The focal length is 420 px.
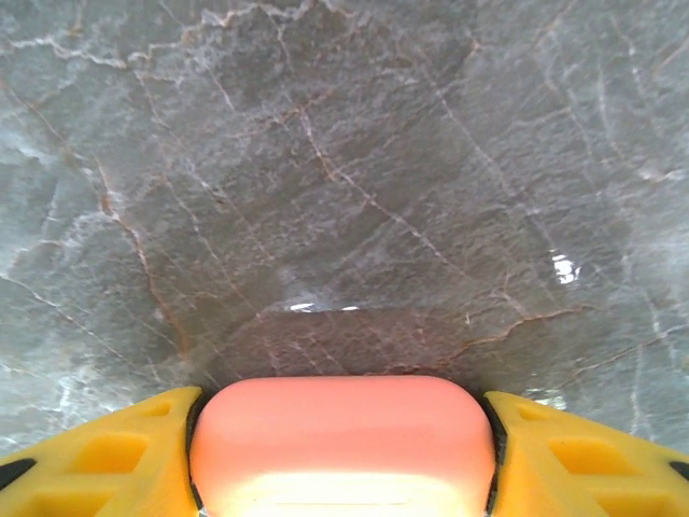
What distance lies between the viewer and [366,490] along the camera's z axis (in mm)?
72

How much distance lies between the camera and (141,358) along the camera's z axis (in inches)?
3.55

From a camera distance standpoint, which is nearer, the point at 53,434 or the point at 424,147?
the point at 424,147

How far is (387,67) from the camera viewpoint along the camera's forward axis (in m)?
0.063

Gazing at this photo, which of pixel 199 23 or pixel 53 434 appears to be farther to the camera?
pixel 53 434

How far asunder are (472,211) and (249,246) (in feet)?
0.131

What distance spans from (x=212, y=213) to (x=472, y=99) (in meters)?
0.047

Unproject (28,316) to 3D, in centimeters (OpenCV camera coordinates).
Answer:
(-6.6, 1.3, 8.6)

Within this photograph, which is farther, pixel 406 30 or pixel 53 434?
pixel 53 434

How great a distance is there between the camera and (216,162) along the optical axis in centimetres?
7.0

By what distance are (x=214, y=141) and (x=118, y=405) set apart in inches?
2.68

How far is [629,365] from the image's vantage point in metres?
0.086

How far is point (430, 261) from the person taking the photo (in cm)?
7.7

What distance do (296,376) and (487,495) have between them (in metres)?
0.043

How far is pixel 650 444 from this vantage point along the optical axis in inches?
2.62

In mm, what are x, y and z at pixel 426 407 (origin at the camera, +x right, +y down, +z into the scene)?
(14, 27, 75)

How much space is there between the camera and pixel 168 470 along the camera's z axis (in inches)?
2.47

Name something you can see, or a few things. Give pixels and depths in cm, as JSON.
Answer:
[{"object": "pink charging case", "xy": [342, 442], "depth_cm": 7.2}]
